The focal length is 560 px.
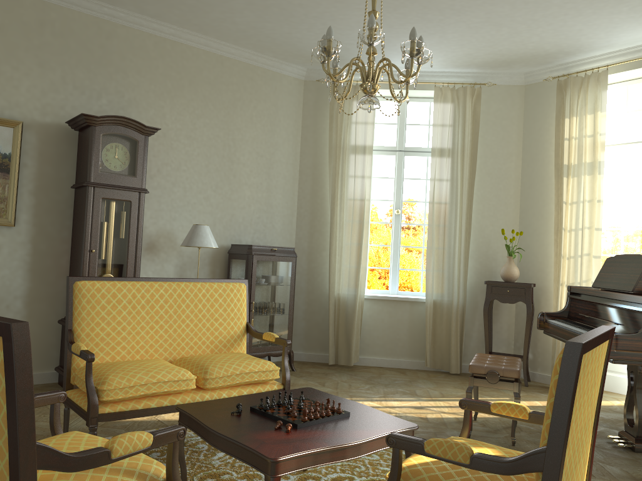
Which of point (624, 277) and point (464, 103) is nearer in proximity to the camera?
point (624, 277)

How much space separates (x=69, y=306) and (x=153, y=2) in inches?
126

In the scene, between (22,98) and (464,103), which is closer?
(22,98)

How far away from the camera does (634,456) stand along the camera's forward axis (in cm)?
393

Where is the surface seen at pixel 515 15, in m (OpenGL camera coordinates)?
(1.78, 2.06, -5.09)

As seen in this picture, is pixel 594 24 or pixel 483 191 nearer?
pixel 594 24

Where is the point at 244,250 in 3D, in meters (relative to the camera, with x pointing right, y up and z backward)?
(-0.81, -0.11, -5.93)

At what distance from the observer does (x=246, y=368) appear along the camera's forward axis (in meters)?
3.62

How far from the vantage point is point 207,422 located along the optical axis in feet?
8.51

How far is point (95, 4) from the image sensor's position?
5286mm

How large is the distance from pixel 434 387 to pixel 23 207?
14.2 feet

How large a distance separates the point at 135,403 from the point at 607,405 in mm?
4488

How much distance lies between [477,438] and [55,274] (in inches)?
155

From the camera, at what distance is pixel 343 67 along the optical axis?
3120mm

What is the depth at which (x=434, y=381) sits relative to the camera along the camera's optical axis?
240 inches

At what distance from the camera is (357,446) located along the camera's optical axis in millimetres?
2456

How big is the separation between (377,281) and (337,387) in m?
1.90

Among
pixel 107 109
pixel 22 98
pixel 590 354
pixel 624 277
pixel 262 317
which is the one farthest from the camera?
pixel 262 317

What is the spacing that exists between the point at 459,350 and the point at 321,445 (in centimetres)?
451

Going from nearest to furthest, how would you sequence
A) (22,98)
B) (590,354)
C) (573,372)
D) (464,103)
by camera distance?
1. (573,372)
2. (590,354)
3. (22,98)
4. (464,103)

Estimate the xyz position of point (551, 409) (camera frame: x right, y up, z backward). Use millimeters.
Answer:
(691, -507, -1668)

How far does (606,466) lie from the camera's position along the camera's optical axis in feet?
12.2

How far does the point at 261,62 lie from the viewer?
6.50m
